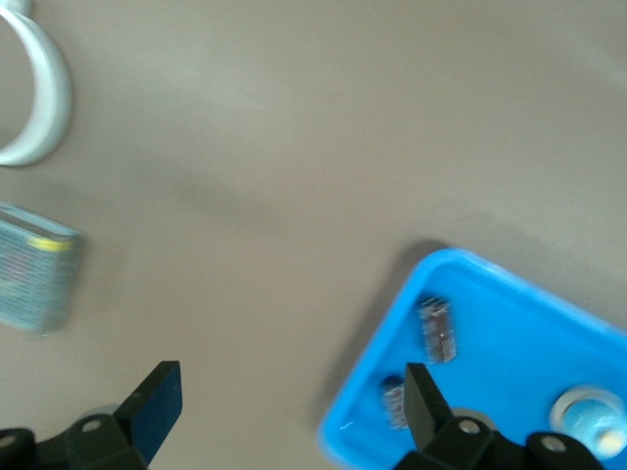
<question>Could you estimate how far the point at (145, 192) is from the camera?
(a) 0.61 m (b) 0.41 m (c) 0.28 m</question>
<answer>b</answer>
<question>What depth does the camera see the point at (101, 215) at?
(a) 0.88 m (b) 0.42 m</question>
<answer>b</answer>
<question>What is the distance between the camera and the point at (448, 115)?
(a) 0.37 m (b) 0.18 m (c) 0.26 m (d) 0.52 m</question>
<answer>a</answer>
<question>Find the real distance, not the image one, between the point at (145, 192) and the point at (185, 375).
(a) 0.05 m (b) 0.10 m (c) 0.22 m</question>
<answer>c</answer>
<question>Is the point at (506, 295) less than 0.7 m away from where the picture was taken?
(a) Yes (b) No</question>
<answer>a</answer>
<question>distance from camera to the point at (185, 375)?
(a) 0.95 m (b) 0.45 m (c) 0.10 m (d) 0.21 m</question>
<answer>b</answer>
